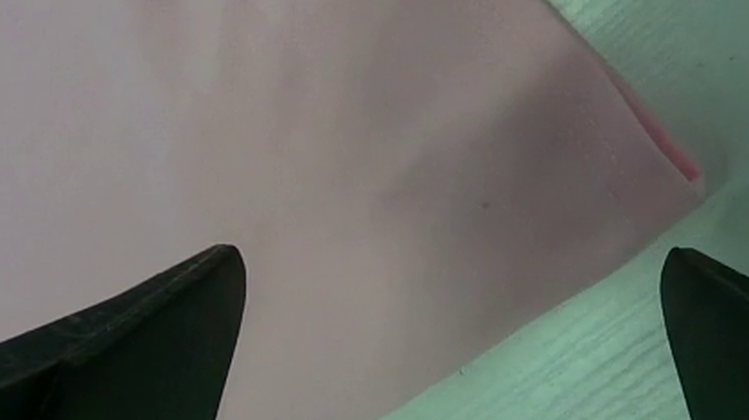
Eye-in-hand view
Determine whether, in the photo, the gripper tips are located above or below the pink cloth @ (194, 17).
Below.

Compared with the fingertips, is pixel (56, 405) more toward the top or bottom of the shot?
Bottom.

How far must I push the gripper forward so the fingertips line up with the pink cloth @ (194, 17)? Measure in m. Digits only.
0.078

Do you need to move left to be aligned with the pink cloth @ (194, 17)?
Yes.

